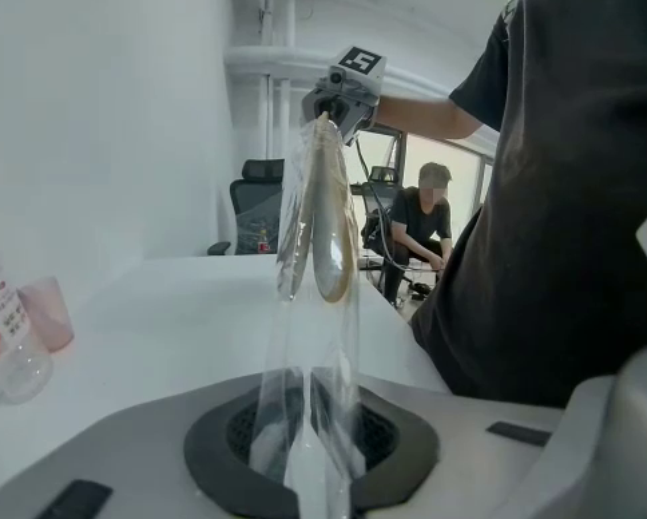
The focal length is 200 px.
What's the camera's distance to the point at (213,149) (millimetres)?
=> 1118 mm
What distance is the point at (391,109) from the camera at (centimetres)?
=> 31.7 cm
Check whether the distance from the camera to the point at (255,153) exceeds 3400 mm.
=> No
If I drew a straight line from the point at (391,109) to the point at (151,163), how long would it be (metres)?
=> 0.674 m
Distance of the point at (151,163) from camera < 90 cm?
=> Yes
